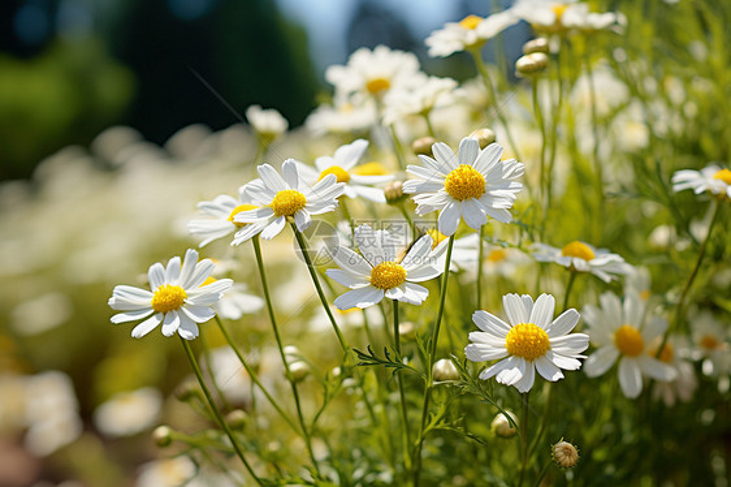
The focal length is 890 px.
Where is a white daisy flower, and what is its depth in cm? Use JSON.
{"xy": [527, 341], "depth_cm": 24.6}
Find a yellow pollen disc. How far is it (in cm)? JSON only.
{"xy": [527, 341], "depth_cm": 24.6}
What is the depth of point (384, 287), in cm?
25.1
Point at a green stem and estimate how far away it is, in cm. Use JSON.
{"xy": [282, 353], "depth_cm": 26.3}
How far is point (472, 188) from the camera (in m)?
0.252
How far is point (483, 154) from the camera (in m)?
0.255
